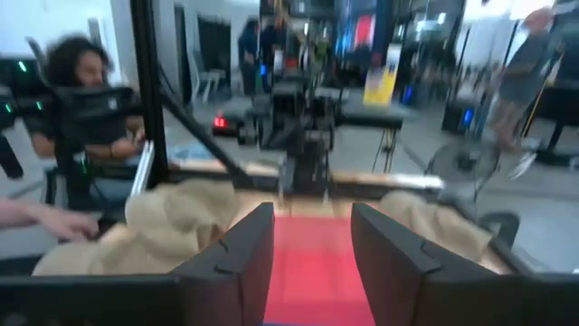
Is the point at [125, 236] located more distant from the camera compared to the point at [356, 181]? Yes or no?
No
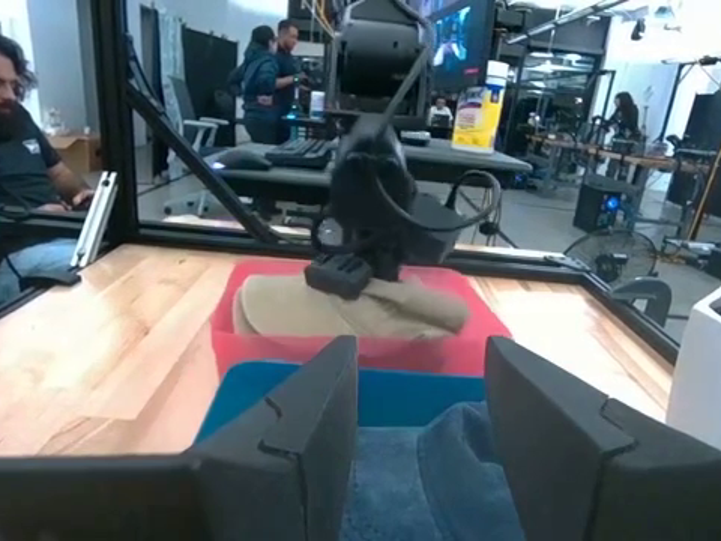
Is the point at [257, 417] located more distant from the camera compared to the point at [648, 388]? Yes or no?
No
